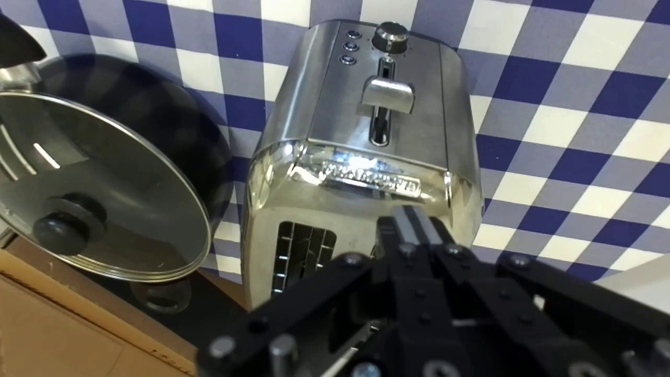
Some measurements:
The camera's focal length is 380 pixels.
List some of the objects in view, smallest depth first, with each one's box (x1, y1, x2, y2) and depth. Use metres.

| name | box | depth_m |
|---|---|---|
| silver metal toaster | [241, 20, 484, 307] | 0.233 |
| black cooking pot | [0, 15, 232, 283] | 0.351 |
| glass pot lid | [0, 92, 211, 282] | 0.428 |
| brown cardboard box | [0, 233, 196, 375] | 0.688 |
| brown cardboard box | [0, 276, 186, 377] | 0.726 |

